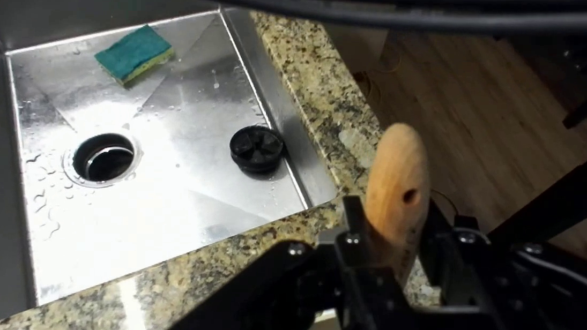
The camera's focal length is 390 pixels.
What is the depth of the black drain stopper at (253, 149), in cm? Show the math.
Physical size ≈ 8.3 cm
Edges: (230, 149), (283, 149)
Size in pixels = 283 - 230 = 53 px
Distance = focal length × physical size / size in pixels = 390 × 8.3 / 53 = 61.1 cm
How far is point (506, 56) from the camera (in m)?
1.828
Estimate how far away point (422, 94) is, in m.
1.684
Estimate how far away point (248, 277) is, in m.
0.107
